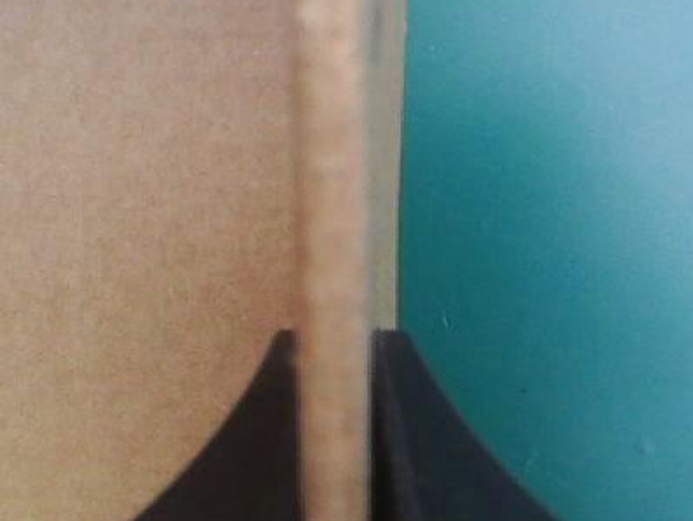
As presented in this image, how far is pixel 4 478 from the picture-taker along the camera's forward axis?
0.192 metres

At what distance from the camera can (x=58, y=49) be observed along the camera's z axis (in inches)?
6.47

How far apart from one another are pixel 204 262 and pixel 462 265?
0.509ft

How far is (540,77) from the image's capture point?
0.987 ft

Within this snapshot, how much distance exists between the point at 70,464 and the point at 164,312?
40 millimetres

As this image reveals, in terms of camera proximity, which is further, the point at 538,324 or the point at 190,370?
the point at 538,324

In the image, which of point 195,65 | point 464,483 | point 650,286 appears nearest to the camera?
point 464,483

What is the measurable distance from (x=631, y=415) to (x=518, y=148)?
0.316 ft

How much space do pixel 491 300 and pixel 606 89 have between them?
8.3 cm

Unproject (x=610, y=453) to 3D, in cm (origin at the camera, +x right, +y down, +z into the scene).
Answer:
(8.7, 6.3, 29.7)

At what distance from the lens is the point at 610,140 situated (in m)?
0.294

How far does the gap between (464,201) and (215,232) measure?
0.157 m

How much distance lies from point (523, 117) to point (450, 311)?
0.242 feet

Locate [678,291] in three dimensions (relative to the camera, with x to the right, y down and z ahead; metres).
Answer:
(0.109, 0.010, 0.289)

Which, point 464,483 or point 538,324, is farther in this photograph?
point 538,324

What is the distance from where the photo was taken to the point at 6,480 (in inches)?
7.55

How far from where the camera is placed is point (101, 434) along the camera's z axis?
7.30 inches

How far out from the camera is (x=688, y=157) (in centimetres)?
28.7

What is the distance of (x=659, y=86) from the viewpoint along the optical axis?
0.947ft

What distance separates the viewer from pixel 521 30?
303 mm

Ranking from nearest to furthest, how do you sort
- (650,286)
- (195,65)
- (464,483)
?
(464,483) → (195,65) → (650,286)

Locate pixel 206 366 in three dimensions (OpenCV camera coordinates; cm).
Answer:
(-2.9, 2.1, 17.8)

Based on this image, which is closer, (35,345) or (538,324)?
(35,345)
